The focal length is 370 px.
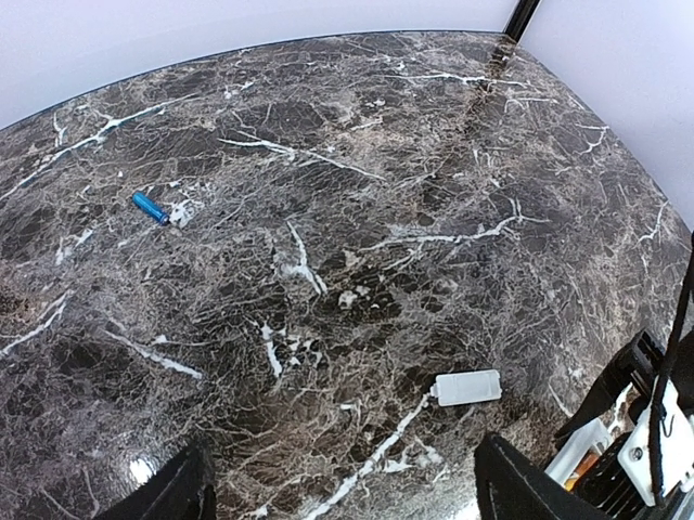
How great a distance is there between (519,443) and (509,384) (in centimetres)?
5.1

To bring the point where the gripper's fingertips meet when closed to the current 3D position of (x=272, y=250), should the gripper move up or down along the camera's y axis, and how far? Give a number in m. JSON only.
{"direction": "up", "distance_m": 0.063}

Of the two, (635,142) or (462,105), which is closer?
(462,105)

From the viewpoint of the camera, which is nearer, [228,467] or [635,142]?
[228,467]

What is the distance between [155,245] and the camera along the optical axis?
11.09 inches

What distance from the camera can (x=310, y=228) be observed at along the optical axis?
0.313m

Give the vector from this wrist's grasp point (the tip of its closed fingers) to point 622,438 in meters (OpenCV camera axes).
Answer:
(0.146, 0.038, 0.046)

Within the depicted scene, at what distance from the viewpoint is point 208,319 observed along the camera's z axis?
260mm

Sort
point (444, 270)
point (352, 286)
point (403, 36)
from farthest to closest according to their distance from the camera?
1. point (403, 36)
2. point (444, 270)
3. point (352, 286)

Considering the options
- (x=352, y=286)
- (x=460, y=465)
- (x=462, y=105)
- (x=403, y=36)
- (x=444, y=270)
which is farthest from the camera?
(x=403, y=36)

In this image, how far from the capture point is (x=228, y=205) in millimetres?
311

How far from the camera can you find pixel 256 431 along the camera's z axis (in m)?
0.228

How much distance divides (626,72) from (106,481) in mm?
937

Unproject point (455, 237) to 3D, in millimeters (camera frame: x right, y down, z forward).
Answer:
(109, -22, 333)

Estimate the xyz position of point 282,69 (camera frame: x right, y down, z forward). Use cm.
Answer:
(-6.9, -24.0, 42.1)

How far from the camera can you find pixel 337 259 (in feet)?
0.991

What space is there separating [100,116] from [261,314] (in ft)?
1.008

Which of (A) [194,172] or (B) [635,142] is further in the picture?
(B) [635,142]

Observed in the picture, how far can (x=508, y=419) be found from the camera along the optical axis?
25.5 cm

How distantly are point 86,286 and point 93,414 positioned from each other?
0.338 feet

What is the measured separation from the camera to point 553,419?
0.259 metres

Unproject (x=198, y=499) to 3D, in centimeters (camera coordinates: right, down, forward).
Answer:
(-3.7, 6.3, 8.0)

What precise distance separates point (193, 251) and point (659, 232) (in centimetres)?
61.4

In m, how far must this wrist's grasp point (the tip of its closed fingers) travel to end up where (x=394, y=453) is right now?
0.166

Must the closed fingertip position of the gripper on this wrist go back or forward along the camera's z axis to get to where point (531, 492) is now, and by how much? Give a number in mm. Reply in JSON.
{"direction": "back", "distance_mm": 33}

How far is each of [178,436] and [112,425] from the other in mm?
50

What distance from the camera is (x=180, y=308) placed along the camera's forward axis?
260 millimetres
